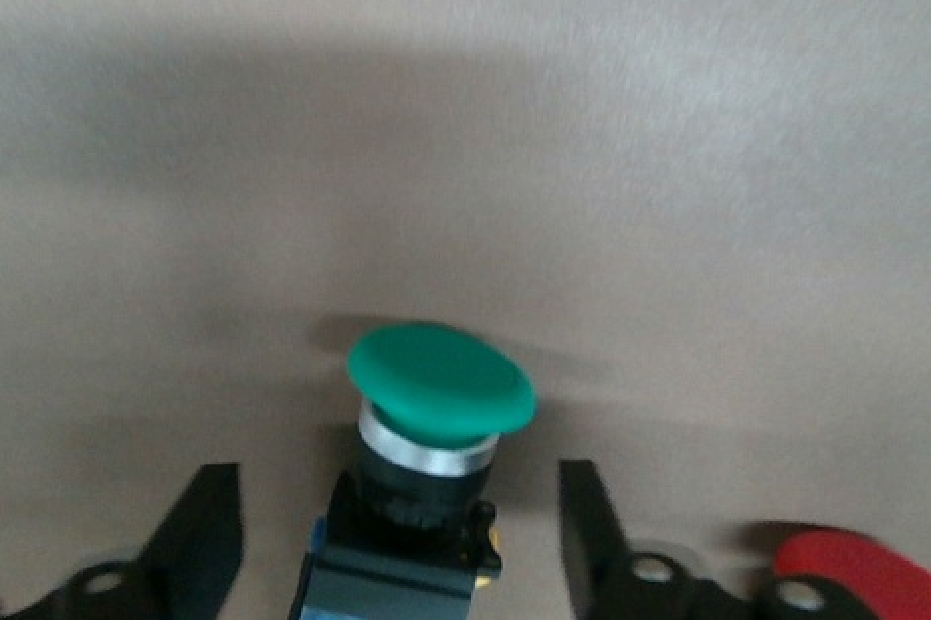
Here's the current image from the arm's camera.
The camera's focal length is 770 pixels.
(1) Work out how far left or right the red-capped button located at x=902, y=591 is from the claw.
Solution: Right 10.7 centimetres.
(2) by how far is the red-capped button located at x=902, y=591 above or below the gripper axis in the wrist cam image
Solution: Down 2.0 centimetres.
